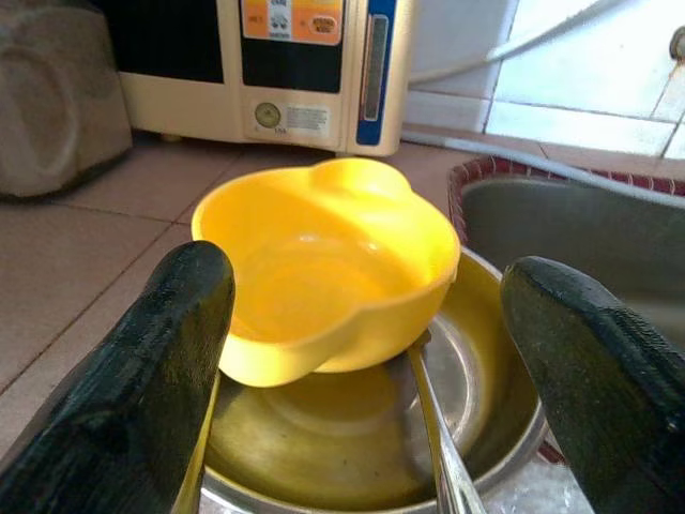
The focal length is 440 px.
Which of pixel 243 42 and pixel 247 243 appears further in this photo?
pixel 243 42

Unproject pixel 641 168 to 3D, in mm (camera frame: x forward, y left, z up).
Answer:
(443, -308, 93)

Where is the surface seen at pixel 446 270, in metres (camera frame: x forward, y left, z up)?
(0.166, -0.039, -0.005)

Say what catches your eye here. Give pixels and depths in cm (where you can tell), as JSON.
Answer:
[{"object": "shallow metal bowl", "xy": [486, 354], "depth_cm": 20.0}, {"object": "metal spoon", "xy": [434, 427]}]

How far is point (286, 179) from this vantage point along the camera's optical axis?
222mm

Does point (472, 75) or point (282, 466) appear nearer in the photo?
point (282, 466)

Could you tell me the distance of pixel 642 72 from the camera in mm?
433

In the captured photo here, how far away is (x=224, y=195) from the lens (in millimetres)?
197

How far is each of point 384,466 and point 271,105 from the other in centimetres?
26.6

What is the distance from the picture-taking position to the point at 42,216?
272 mm

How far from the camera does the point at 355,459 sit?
0.533 feet

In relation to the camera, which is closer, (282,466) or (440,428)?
(440,428)

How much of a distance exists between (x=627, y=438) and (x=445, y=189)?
1.035 ft

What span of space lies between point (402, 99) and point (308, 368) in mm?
254

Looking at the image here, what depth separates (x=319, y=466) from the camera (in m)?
0.160

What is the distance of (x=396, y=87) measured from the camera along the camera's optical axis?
318 mm

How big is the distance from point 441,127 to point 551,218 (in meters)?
0.156

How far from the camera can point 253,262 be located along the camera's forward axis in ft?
0.702
